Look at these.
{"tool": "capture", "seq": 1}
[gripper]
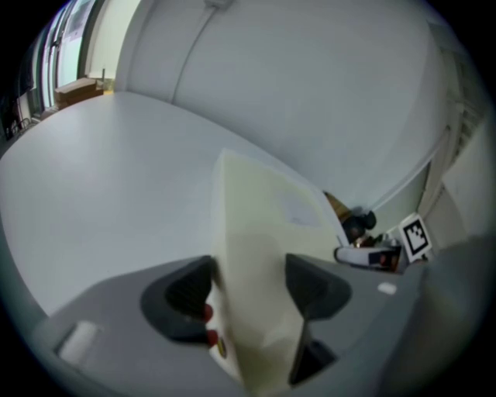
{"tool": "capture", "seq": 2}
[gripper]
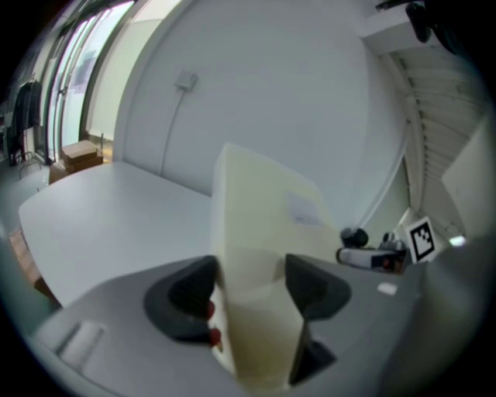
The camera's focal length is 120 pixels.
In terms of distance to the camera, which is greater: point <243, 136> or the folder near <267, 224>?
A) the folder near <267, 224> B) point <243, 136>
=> B) point <243, 136>
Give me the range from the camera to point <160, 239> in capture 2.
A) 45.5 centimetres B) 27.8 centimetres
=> B) 27.8 centimetres
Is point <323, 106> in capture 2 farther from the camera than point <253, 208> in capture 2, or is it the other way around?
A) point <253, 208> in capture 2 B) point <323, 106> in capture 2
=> B) point <323, 106> in capture 2
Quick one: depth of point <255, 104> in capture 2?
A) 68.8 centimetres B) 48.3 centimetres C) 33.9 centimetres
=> B) 48.3 centimetres
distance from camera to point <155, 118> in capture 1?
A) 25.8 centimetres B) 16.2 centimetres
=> A) 25.8 centimetres
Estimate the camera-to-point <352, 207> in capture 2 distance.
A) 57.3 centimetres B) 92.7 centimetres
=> B) 92.7 centimetres
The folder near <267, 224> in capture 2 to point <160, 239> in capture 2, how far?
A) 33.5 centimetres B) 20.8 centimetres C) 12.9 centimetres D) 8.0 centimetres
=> A) 33.5 centimetres
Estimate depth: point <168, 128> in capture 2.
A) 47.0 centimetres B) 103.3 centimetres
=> A) 47.0 centimetres
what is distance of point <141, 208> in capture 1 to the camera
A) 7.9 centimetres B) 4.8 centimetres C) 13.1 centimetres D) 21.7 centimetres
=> C) 13.1 centimetres
